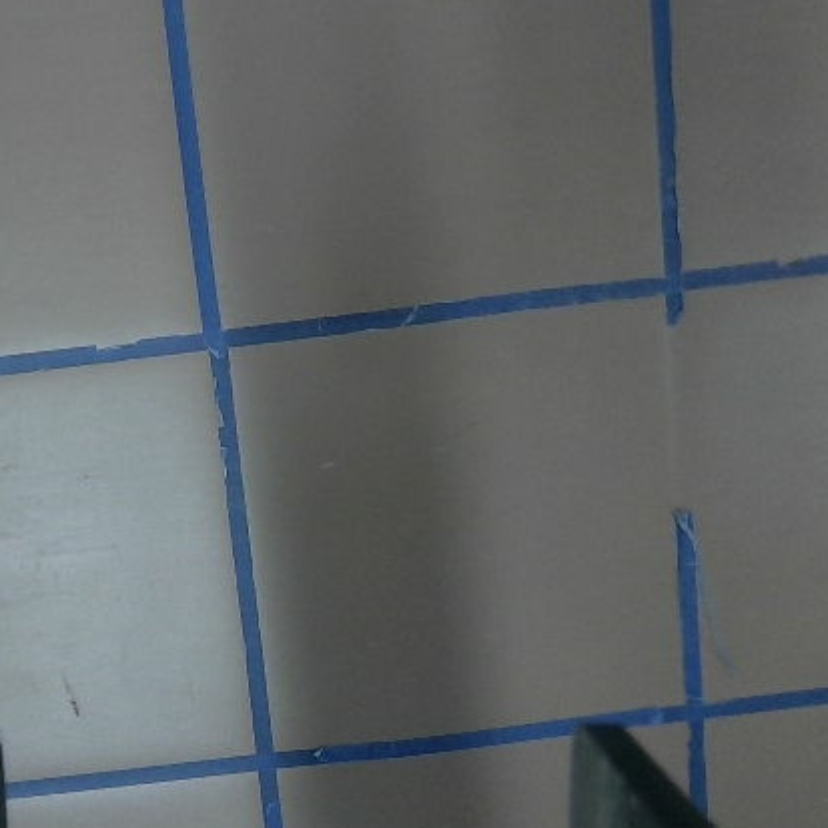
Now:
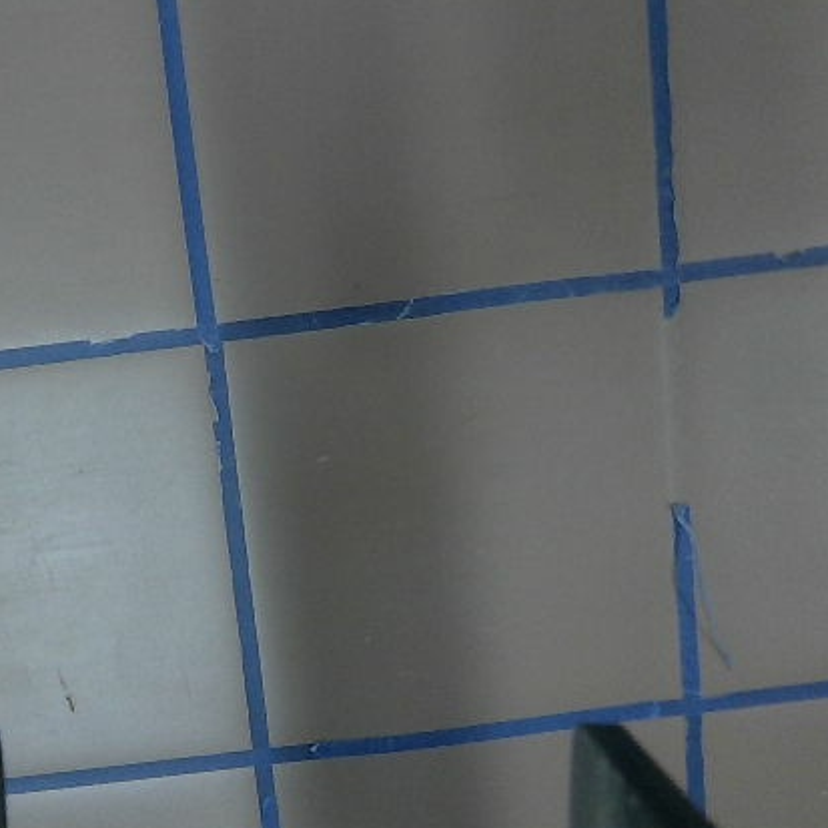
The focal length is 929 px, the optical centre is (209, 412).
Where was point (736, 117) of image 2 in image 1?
[740, 126]
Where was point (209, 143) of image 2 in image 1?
[215, 150]
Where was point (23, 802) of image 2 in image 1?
[26, 807]
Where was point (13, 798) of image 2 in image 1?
[15, 802]
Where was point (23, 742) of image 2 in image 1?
[26, 746]
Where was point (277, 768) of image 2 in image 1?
[281, 773]
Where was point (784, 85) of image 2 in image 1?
[787, 94]
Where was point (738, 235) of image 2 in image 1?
[741, 243]
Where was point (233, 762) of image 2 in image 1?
[237, 767]
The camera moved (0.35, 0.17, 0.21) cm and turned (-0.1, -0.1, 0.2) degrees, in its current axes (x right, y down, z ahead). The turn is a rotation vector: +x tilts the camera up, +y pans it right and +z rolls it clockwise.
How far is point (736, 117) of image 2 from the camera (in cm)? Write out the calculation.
In image 1: (740, 126)
Lens distortion: small
Without the rotation = (740, 126) rotated by (0.1, 0.1, -0.2) degrees = (741, 122)
Parallax in x = 741 - 736 = 5 px, too small to triangulate
Depth by eye: about 47.4 cm
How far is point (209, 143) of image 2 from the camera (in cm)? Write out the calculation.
In image 1: (215, 150)
Lens distortion: small
Without the rotation = (215, 150) rotated by (0.1, 0.1, -0.2) degrees = (216, 148)
Parallax in x = 216 - 209 = 7 px, too small to triangulate
Depth by eye: about 47.7 cm
